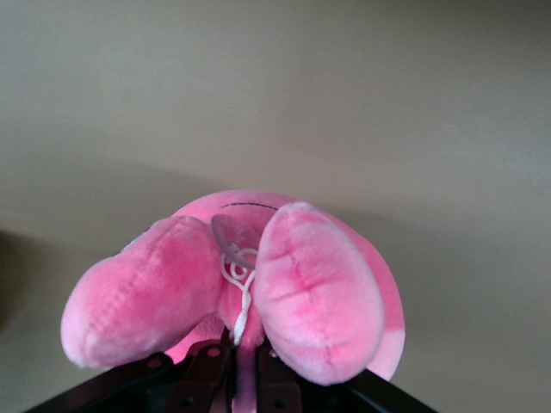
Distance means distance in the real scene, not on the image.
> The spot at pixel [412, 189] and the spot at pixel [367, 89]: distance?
12 centimeters
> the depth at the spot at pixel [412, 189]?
36 centimeters
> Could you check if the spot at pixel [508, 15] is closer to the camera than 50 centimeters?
yep
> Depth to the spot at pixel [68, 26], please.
34 centimeters
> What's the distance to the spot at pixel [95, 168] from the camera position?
37 centimeters
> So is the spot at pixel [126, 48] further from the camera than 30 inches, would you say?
nope
